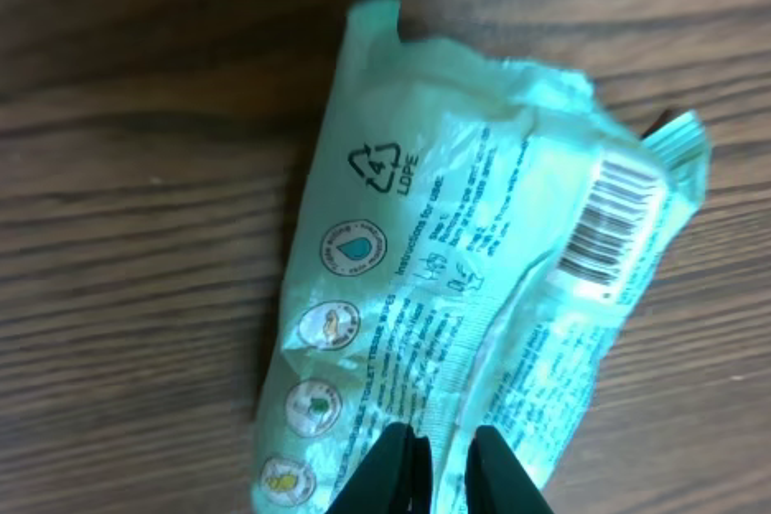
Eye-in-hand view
Query: Figure out whether the soft mint-green plastic wipes pack seen at x=495, y=213 lies left or right of the hand.
Result: Confirmed: right.
Query: Up or down in the image to point at the soft mint-green plastic wipes pack seen at x=495, y=213?
Result: Up, in the camera frame.
